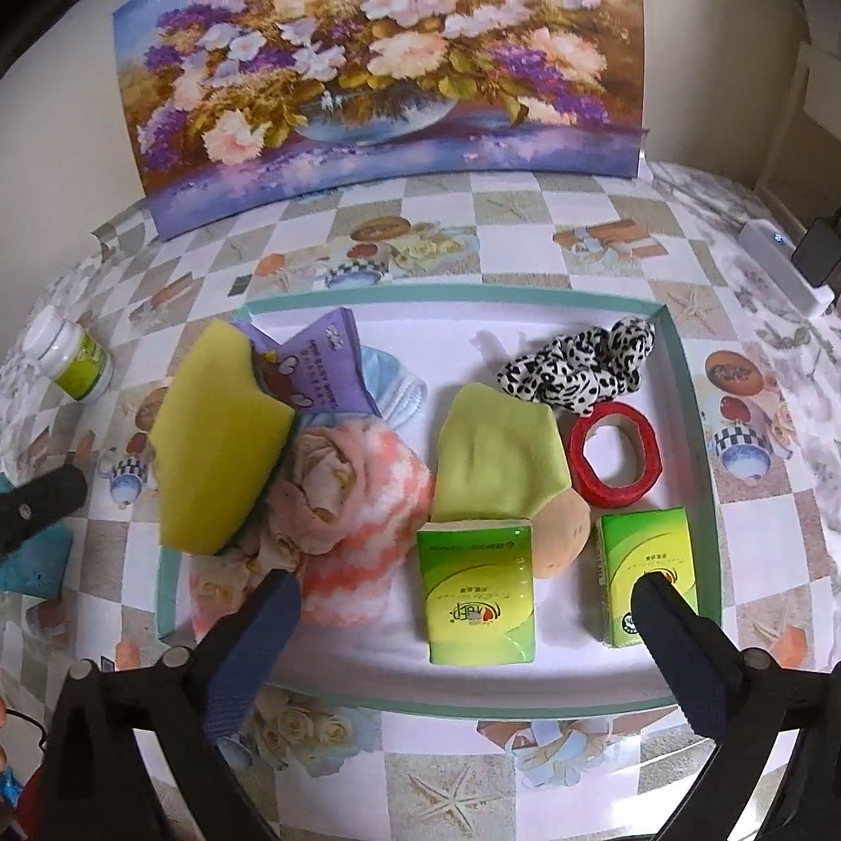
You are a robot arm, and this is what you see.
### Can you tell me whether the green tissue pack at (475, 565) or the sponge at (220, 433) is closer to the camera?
The closer one is the sponge.

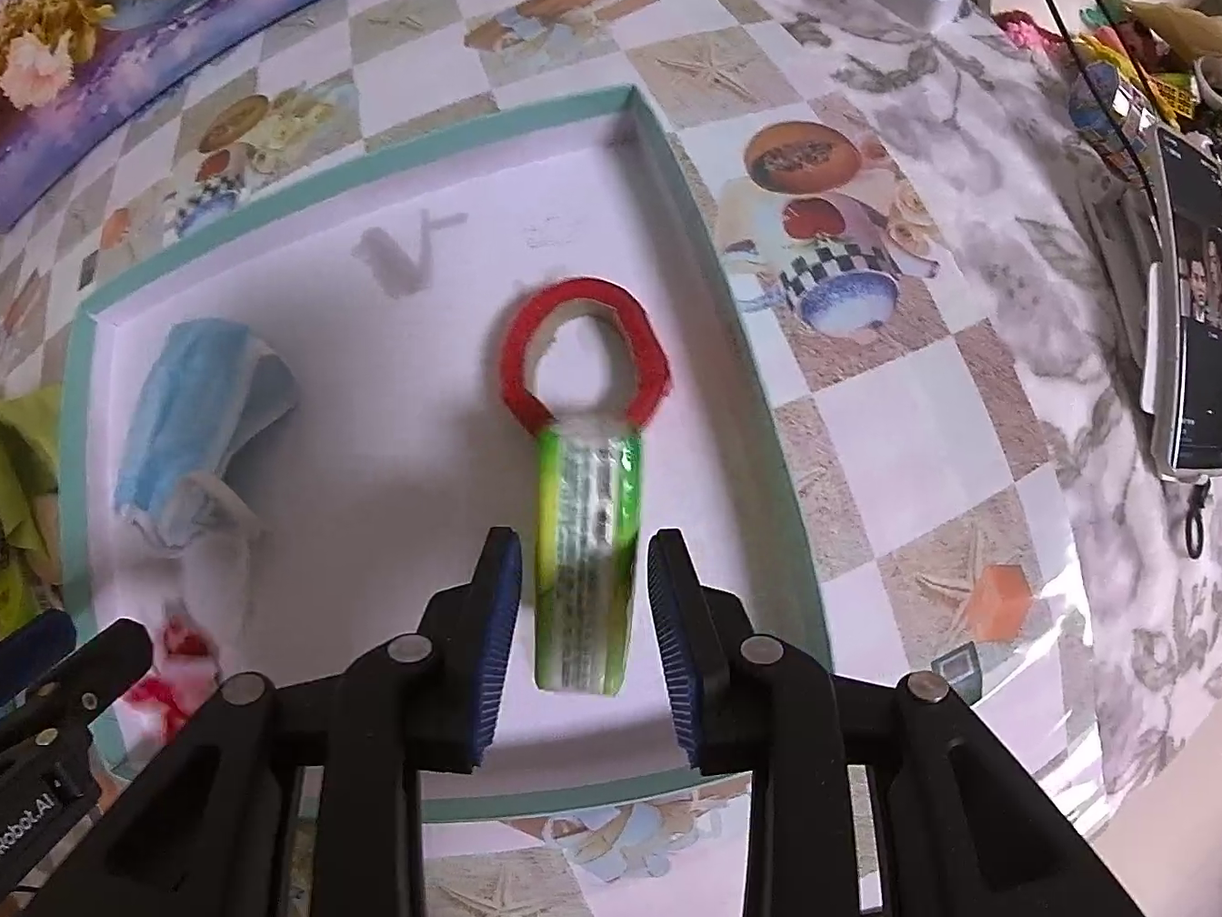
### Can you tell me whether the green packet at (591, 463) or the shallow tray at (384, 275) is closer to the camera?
The closer one is the green packet.

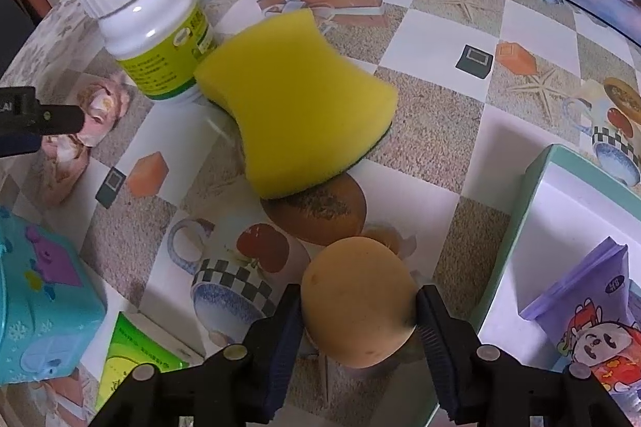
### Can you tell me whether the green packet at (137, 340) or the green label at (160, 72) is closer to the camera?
The closer one is the green packet.

